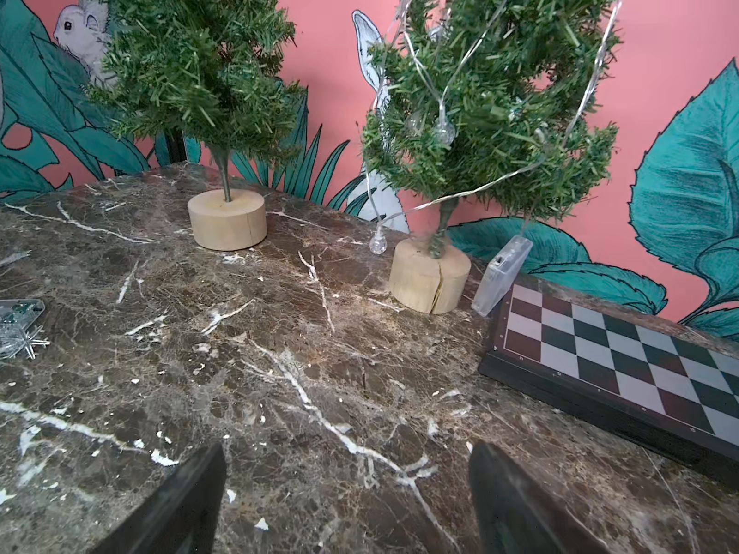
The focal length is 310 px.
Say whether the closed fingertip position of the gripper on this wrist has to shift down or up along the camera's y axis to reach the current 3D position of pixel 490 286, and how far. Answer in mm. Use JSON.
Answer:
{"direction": "up", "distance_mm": 43}

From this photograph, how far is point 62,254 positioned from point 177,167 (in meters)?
0.37

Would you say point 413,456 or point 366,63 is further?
point 366,63

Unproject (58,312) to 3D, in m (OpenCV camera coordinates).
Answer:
(-0.324, 0.034, 0.294)

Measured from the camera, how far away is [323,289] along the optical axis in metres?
0.39

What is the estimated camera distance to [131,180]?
58.4 centimetres

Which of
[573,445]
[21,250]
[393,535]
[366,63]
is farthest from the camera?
[366,63]

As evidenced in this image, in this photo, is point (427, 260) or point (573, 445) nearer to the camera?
point (573, 445)

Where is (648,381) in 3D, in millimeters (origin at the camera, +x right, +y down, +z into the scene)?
(253, 90, 306)

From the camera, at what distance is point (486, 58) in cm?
23.5

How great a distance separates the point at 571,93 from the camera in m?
0.28

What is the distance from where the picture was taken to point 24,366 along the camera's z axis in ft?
0.79

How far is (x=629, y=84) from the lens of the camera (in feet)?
1.33

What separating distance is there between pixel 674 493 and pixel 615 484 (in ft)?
0.14

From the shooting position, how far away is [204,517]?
3.09 inches

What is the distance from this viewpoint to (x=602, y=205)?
46.1cm

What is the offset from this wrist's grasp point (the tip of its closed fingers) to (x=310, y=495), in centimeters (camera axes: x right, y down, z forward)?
(-3.3, 8.6, 11.2)

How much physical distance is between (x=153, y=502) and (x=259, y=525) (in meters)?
0.16

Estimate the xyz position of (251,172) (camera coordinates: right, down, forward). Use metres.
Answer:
(-0.269, -0.221, 0.689)

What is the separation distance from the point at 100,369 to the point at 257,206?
26.9 centimetres

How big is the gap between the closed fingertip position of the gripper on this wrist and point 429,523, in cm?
15.8

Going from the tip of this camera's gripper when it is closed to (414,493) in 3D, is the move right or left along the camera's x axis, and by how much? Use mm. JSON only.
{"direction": "right", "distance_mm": 39}

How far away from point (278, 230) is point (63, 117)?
0.47m

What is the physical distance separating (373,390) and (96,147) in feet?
2.41

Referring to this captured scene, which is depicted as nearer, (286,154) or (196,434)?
(196,434)

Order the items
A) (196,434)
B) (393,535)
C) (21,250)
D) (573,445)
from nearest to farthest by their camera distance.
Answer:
(393,535) < (196,434) < (573,445) < (21,250)

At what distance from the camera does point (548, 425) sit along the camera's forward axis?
285 mm
